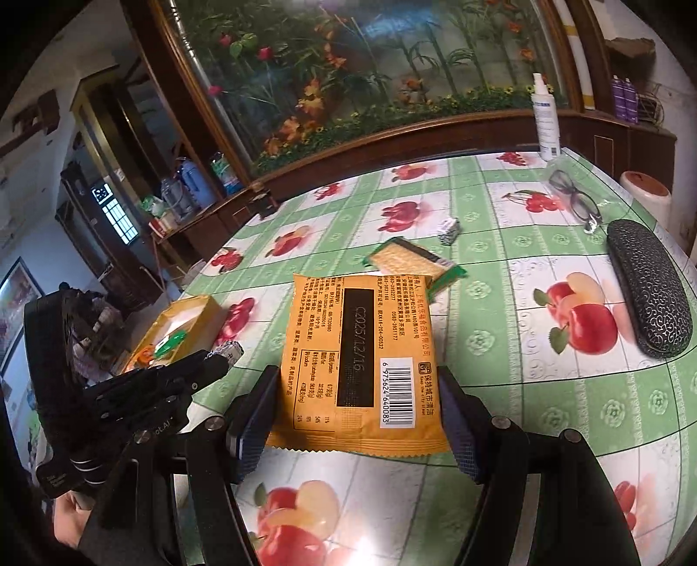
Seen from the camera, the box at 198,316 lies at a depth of 30.9 cm.
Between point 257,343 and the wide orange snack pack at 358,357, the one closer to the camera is the wide orange snack pack at 358,357.
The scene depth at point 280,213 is 62.0 cm.
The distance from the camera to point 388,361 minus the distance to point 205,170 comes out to -121.4 cm.
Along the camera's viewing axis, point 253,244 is 53.3 cm out.
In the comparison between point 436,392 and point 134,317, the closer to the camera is point 436,392.
